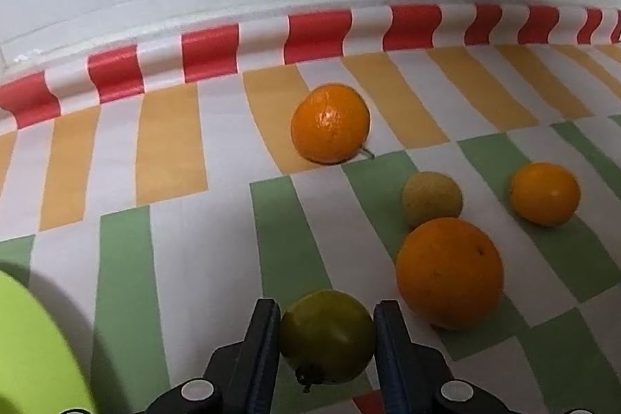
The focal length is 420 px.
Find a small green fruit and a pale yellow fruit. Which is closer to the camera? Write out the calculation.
Small green fruit: at (326, 338), depth ≈ 11.0 cm
Pale yellow fruit: at (432, 197), depth ≈ 17.7 cm
Compare the depths: 11.0 < 17.7
Closer: small green fruit
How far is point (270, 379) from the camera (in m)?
0.10
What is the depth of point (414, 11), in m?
0.28
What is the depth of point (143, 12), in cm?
24.4
